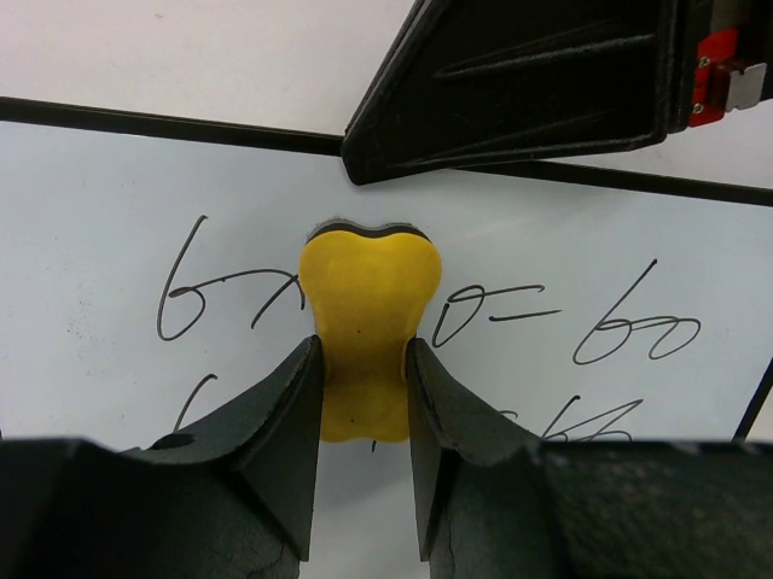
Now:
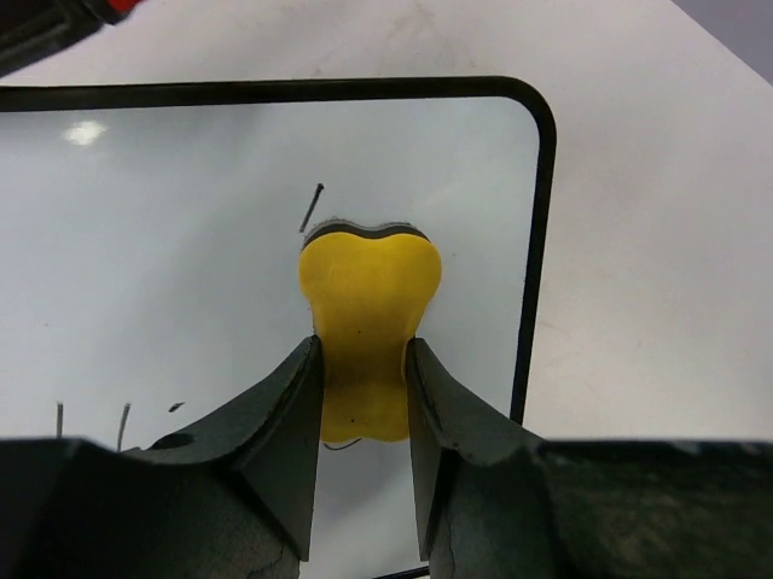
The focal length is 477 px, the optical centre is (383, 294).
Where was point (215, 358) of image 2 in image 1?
[518, 401]
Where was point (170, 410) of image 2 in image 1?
hidden
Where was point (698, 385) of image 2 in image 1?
out of view
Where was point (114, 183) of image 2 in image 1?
[514, 250]
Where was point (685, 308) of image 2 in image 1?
out of view
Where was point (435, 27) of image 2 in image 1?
hidden
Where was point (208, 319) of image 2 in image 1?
[528, 368]
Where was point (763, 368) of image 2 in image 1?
out of view
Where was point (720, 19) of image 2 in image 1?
out of view
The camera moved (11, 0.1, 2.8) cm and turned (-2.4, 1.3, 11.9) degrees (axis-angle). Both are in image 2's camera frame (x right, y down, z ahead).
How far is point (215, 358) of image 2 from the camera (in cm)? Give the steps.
Same point in image 1: (518, 401)
Lens distortion: small
Corrected for the turn = (518, 401) rotated by (2.4, -1.3, -11.9) degrees = (522, 351)
Disparity in x = 522 − 215 = 307 px
Pixels from centre = 522 − 383 = 139 px
Depth = (focal length × move right − pixels from centre × move ahead) ÷ disparity = (477 × 11 − 139 × 2.8) ÷ 307 = (5247 − 389.2) ÷ 307 = 4857.8 ÷ 307 = 15.8 cm
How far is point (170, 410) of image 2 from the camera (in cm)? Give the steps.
Same point in image 1: hidden, so can't triangulate
Estimated depth ≈ 16.0 cm
